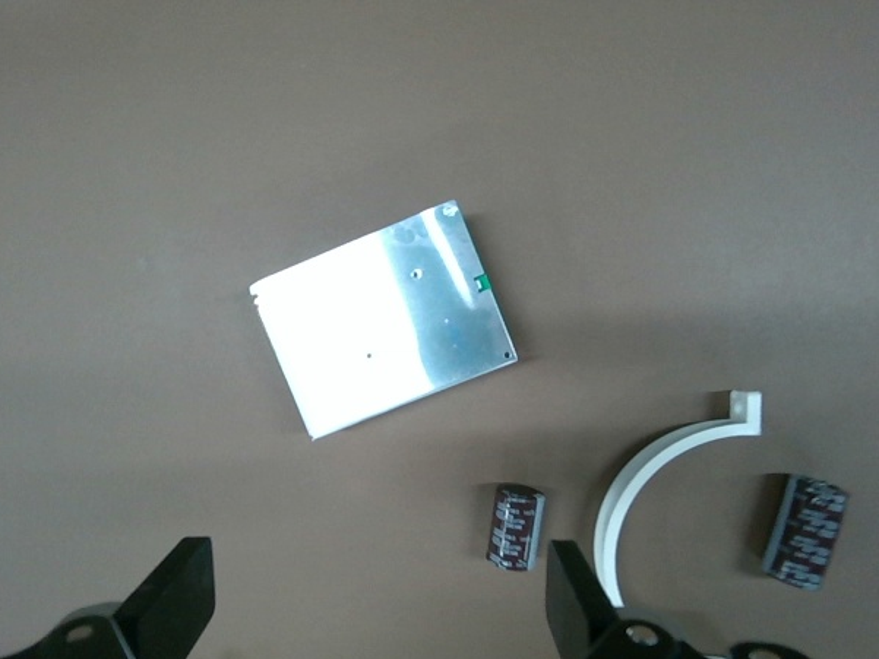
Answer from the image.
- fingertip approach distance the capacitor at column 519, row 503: 0.170 m
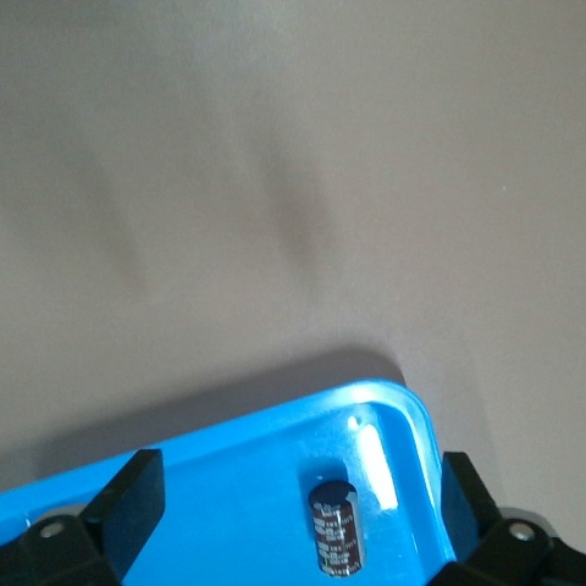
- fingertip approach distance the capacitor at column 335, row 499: 0.104 m
